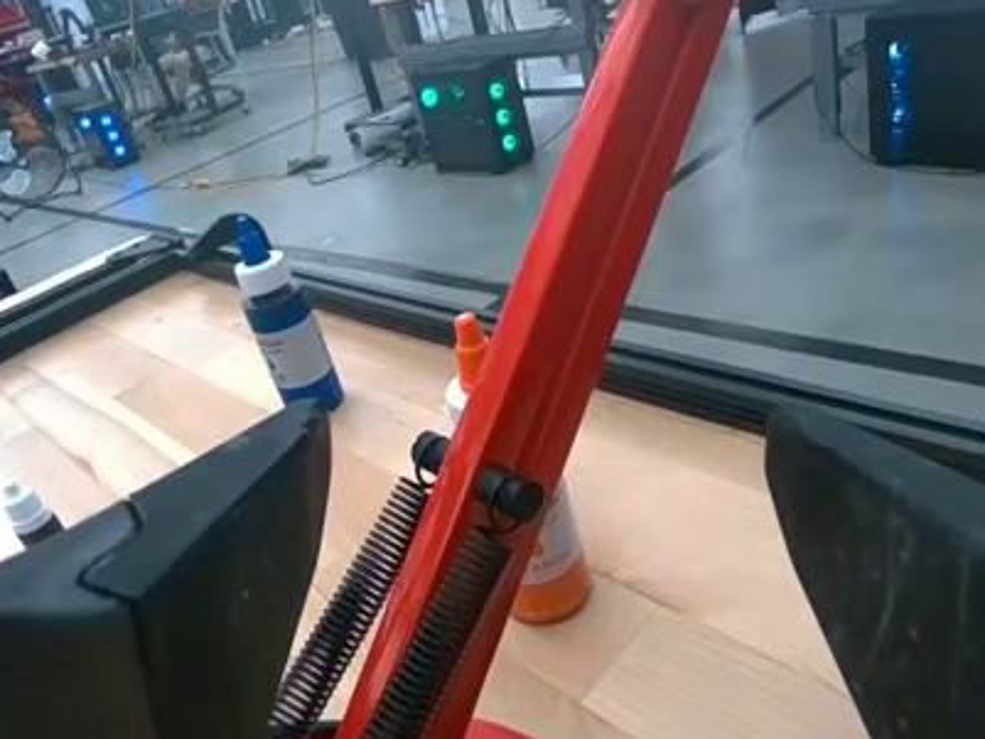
**To keep a tool well away from the cap near [28, 511], on which side of the bottle near [278, 315] should it wait, right or left in the image?**
Right.

**If the cap near [28, 511] and the bottle near [278, 315] exchange spots in this image, where does the bottle near [278, 315] sit relative to the cap near [28, 511], left or right?**
Left.

